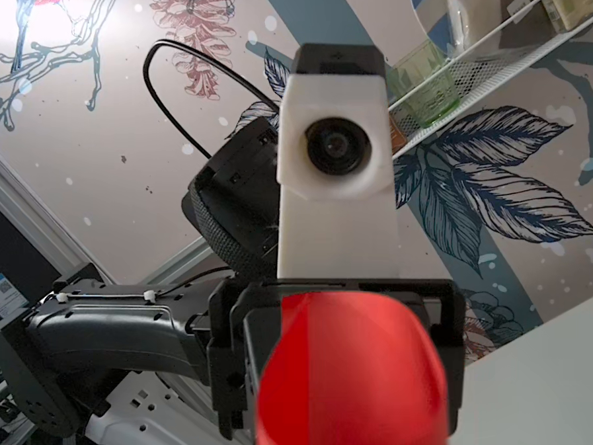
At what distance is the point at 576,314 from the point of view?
56.5 centimetres

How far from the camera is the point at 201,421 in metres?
0.452

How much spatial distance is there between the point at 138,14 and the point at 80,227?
323mm

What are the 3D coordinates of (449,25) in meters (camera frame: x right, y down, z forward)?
(0.173, -0.203, 0.482)

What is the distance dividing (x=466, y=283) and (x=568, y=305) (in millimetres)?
168

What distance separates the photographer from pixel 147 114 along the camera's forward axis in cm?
70.1

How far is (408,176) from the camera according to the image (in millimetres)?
650

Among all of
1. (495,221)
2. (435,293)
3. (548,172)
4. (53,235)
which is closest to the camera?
(435,293)

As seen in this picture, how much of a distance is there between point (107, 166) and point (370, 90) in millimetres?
675

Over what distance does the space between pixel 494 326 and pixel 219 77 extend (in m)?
0.555

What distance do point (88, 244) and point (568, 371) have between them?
0.739 metres

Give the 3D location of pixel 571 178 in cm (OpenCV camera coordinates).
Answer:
(40.1, -5.9, 59.3)

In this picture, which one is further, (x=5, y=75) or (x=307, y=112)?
(x=5, y=75)

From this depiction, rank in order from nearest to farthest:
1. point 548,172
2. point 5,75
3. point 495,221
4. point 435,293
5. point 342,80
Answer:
point 342,80, point 435,293, point 548,172, point 495,221, point 5,75

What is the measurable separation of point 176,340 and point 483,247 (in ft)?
1.640

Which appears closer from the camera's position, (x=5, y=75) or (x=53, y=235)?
(x=5, y=75)

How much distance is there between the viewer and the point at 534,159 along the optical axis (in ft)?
1.963

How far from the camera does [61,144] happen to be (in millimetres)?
741

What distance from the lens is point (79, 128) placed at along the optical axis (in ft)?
2.388

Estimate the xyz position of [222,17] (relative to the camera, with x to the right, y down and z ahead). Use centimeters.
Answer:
(-9.2, -25.6, 63.9)

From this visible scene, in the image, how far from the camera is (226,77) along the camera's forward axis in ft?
2.175

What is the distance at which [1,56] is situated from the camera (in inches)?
28.06

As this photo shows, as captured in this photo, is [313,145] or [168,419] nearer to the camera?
[313,145]
